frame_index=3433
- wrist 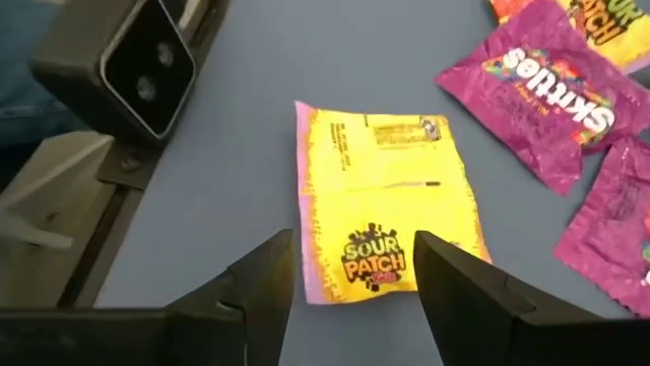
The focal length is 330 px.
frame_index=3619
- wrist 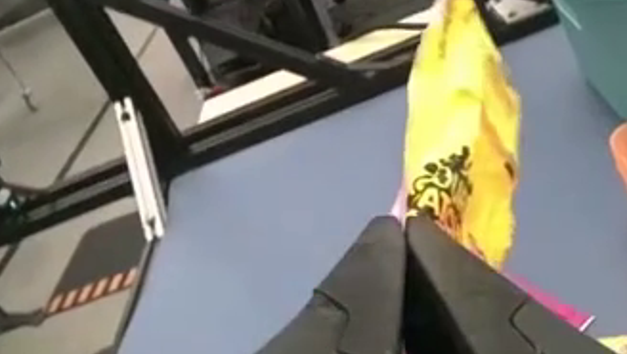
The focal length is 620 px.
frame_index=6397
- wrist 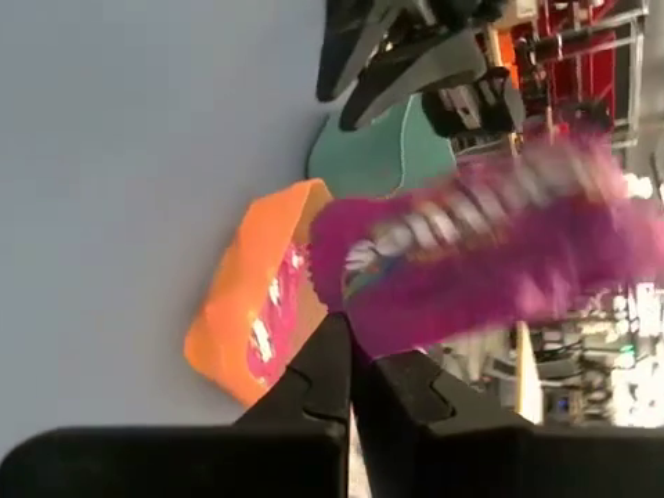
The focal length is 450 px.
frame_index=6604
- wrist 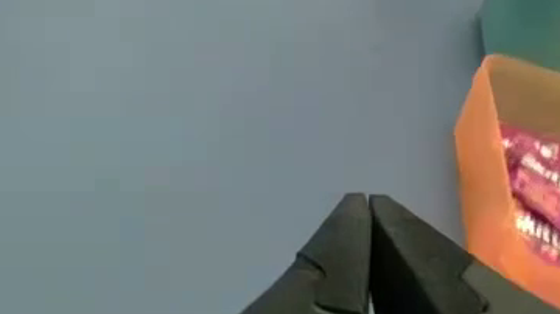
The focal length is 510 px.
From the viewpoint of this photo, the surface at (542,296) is 0.272m away.
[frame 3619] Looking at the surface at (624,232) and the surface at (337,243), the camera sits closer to the surface at (624,232).
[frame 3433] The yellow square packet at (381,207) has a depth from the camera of 0.130m.
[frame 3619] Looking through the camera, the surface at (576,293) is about 0.356m away.
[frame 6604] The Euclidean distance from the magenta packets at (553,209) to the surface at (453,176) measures 0.072m.
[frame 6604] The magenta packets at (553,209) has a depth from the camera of 0.331m.
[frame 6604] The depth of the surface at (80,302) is 0.266m.
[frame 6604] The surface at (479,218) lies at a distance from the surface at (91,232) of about 0.230m.
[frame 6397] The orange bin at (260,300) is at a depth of 0.308m.
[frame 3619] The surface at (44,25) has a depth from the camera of 5.417m.
